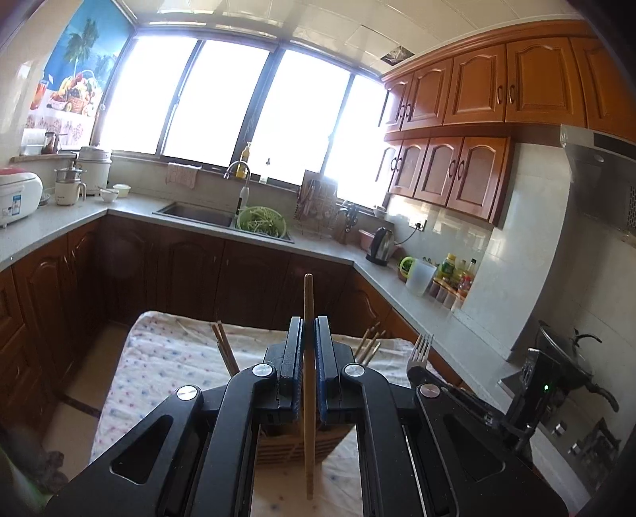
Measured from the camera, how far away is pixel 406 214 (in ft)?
6.023

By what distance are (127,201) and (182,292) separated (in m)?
0.680

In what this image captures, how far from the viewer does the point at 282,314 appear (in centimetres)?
141.6

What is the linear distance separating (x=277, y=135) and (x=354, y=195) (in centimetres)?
80.9

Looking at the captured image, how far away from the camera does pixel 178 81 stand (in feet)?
4.438

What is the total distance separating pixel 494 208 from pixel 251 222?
1.290 metres

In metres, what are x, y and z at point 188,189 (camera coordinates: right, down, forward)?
(-0.817, -0.498, 1.521)

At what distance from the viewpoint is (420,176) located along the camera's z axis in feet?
4.283

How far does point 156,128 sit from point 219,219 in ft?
3.350

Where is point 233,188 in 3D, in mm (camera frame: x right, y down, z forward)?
(-496, -498, 1592)

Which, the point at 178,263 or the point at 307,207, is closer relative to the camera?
the point at 178,263

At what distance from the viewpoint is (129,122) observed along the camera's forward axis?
1.368m

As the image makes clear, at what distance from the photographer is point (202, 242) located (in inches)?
45.49

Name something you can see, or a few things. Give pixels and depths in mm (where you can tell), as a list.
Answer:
- metal fork (418, 354)
- wooden utensil holder (278, 448): 238 mm
- wooden chopstick (308, 398)

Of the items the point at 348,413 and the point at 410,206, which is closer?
the point at 348,413

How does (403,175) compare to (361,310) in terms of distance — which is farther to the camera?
(403,175)

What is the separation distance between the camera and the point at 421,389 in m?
0.065

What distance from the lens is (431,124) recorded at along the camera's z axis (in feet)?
3.567
